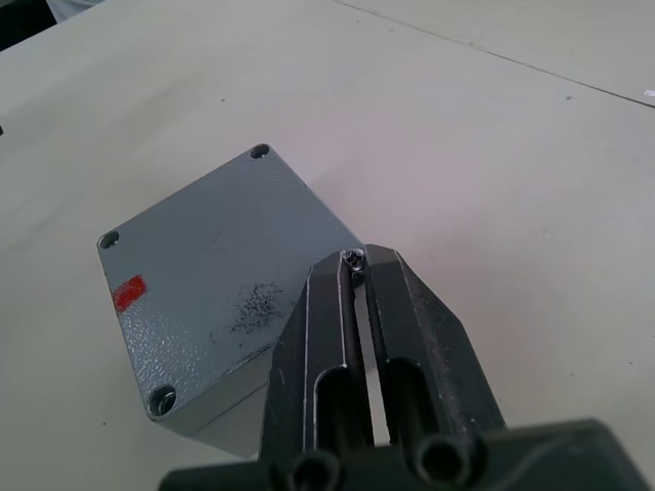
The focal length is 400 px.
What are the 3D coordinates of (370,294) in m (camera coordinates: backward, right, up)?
(-0.084, 0.009, -0.011)

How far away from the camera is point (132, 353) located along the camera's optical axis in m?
0.10

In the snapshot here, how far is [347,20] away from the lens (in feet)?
1.01

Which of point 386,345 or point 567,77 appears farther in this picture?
point 567,77

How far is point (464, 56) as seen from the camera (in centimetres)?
25.9

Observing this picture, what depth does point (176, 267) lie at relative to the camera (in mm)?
114

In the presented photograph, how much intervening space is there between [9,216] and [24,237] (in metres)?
0.02

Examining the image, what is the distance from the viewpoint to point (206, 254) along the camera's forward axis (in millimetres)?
116

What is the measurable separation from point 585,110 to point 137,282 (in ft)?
0.76

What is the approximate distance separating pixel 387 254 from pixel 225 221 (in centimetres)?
5.2

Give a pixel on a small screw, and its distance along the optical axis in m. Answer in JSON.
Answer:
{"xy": [354, 257], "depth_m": 0.104}

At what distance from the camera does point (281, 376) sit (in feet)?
0.22

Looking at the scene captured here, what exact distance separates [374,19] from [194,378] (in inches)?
11.84

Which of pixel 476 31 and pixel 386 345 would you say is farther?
pixel 476 31

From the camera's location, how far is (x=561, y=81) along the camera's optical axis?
23.0cm

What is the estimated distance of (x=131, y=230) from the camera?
0.417 feet

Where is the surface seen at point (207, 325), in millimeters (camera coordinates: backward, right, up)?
(-100, -30, -21)

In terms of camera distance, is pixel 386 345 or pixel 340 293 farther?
pixel 340 293
